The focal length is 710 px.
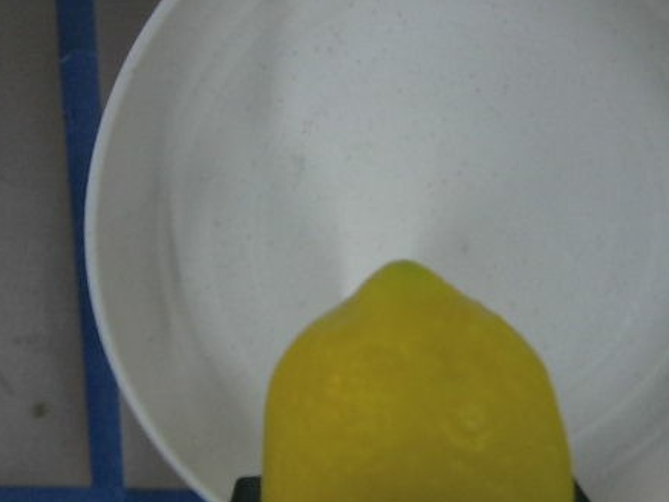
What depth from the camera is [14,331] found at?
0.210 m

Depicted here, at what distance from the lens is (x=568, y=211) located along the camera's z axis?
0.201 m

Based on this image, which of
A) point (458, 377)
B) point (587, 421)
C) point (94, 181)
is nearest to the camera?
point (458, 377)

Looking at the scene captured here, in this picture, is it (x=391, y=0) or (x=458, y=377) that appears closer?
(x=458, y=377)

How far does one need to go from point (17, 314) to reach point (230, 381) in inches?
2.56

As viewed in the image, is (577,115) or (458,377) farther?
(577,115)

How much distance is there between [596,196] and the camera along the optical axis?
0.656ft

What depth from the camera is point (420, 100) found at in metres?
0.193

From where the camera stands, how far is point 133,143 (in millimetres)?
177

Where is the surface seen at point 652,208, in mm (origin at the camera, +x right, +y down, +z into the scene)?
(91, -12, 201)

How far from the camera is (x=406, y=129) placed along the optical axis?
19.4 centimetres

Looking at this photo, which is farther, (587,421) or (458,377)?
(587,421)

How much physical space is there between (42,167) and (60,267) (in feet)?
0.094

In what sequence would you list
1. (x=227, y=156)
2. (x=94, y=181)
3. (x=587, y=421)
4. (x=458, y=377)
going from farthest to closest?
(x=587, y=421) > (x=227, y=156) > (x=94, y=181) > (x=458, y=377)

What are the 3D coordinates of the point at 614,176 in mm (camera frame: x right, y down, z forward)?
(79, -21, 199)

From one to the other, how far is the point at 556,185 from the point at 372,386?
0.108 metres

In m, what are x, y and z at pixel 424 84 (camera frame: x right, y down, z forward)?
(0.024, -0.045, 0.191)

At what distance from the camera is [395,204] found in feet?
0.653

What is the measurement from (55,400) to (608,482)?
0.168 metres

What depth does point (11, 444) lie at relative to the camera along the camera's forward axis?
0.219 meters

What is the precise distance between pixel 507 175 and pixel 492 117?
0.017m

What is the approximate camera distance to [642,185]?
7.84 inches

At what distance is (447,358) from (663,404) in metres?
0.125
